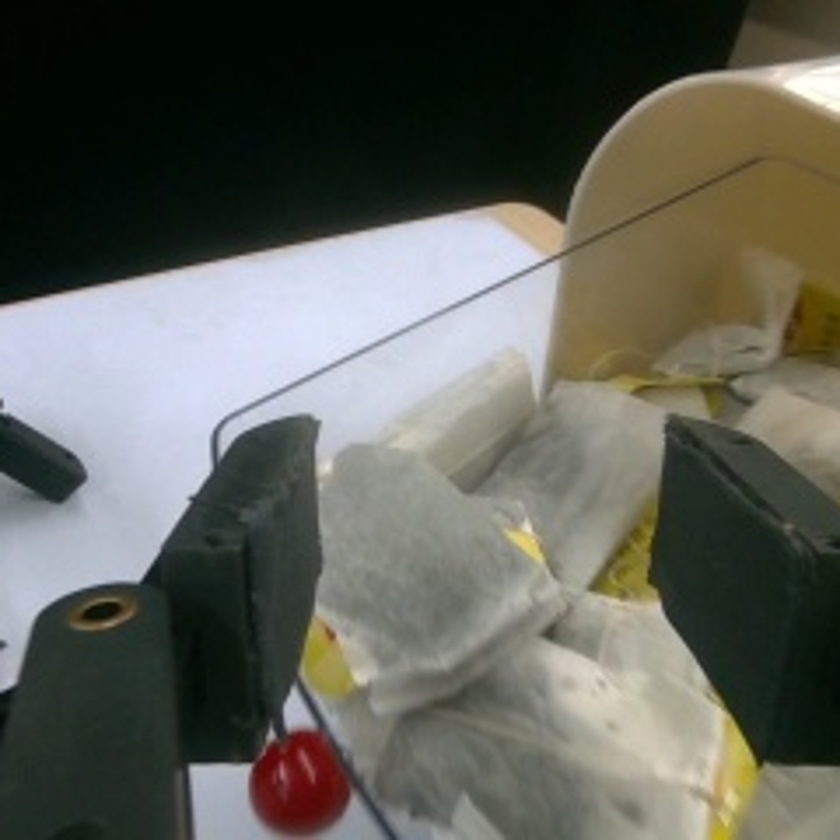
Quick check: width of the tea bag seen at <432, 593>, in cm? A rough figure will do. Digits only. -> 4
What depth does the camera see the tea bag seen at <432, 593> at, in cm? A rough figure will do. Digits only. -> 13
